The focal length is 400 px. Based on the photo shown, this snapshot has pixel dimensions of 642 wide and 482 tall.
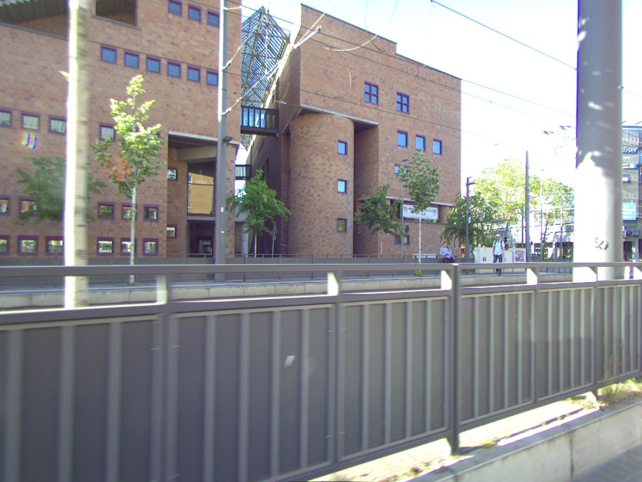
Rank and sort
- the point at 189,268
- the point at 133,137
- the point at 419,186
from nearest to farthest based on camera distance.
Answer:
1. the point at 133,137
2. the point at 189,268
3. the point at 419,186

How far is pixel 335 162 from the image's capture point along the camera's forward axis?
34.7m

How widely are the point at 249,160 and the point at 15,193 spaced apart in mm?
52594

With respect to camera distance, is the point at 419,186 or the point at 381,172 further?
the point at 381,172

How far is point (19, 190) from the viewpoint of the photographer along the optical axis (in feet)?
70.0

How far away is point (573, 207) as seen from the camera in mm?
3371

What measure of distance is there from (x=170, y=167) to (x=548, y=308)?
104ft

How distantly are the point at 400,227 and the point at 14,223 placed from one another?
25.0m

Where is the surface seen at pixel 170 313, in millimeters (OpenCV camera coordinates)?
(-2881, 1328, 7615)

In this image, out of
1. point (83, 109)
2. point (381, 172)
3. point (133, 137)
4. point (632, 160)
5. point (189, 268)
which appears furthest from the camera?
point (632, 160)

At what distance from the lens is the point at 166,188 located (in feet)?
92.8

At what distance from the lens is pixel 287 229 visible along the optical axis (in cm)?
3648

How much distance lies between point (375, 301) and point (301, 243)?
82.9 ft

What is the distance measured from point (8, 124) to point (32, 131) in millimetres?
1046

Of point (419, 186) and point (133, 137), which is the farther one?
point (419, 186)

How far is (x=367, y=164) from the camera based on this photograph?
3847cm

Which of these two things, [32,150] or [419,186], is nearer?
[419,186]

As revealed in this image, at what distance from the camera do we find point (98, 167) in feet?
75.8

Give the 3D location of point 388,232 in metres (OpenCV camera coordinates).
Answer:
(6.47, -0.76, 37.96)

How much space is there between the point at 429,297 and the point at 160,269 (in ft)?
28.2

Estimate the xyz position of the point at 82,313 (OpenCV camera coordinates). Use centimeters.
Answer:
(-467, 136, 783)

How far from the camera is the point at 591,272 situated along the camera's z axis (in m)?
3.19

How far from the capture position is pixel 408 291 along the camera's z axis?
12509 mm
